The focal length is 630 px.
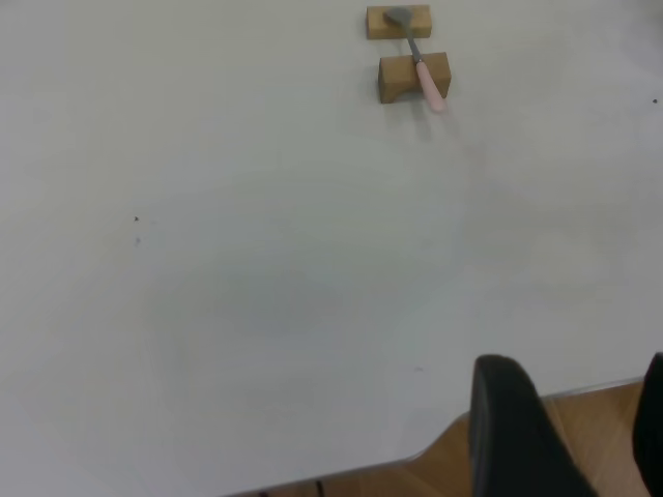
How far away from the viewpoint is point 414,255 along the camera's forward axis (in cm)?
52.3

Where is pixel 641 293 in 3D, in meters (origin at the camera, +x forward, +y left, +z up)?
(0.508, -0.240, -0.030)

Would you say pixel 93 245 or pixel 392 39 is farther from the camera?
pixel 392 39

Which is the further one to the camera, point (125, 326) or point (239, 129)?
point (239, 129)

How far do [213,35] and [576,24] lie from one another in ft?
1.176

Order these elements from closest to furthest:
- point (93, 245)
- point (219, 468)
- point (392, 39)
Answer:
point (219, 468) → point (93, 245) → point (392, 39)

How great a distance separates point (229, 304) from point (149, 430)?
0.357 feet

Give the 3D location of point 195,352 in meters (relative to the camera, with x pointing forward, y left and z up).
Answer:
(0.487, 0.110, -0.074)

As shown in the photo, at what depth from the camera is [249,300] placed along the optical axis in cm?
50.5

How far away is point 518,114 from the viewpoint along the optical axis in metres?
0.586

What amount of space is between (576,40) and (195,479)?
526mm

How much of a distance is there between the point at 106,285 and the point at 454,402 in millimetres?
287

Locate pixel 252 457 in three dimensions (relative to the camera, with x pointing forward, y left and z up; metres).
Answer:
(0.453, 0.061, -0.143)

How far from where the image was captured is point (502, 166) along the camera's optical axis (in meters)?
0.561

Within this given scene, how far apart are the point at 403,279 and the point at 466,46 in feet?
0.852

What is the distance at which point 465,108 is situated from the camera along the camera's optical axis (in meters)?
0.589

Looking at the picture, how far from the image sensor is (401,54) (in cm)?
62.1

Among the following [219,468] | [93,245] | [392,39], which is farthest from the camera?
[392,39]

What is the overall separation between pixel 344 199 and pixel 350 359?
0.469 feet

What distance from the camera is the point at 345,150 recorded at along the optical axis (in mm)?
569

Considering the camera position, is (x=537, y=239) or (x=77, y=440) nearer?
(x=77, y=440)

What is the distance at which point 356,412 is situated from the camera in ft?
1.530

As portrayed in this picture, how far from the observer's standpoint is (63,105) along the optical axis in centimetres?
59.1
